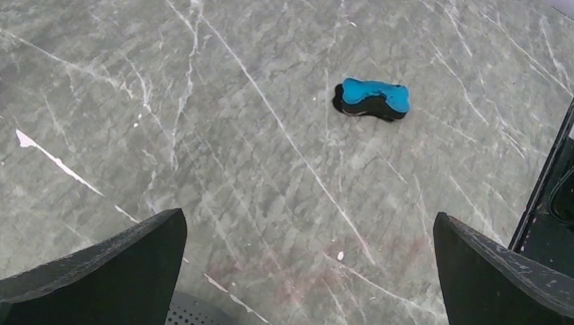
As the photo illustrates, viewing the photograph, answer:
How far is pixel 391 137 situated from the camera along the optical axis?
1.499 ft

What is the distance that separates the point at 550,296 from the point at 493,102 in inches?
18.99

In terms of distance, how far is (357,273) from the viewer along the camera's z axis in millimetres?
382

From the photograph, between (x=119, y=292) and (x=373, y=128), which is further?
(x=373, y=128)

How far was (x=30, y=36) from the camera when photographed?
1.498 ft

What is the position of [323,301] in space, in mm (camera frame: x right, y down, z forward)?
(32, 119, 367)

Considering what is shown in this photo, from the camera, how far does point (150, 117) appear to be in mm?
430

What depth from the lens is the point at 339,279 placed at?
378mm

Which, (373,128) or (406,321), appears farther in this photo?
(373,128)

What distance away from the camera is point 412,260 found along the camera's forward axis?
1.296ft

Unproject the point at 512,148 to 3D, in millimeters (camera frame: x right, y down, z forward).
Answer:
(258, -16, 473)

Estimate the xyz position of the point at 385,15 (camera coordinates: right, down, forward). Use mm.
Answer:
(126, -187, 546)

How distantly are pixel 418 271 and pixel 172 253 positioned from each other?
304 millimetres

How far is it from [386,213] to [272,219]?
0.110 meters

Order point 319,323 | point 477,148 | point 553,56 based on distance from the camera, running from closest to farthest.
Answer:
point 319,323 → point 477,148 → point 553,56

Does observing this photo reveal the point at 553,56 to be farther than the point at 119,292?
Yes

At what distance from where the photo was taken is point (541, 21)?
1.932 feet

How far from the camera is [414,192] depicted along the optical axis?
1.409ft

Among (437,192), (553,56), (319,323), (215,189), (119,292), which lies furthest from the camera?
(553,56)

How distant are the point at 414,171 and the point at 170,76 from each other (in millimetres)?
269

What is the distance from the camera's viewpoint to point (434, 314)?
373mm

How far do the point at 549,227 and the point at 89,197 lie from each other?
447mm

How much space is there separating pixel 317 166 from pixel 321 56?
0.142 meters
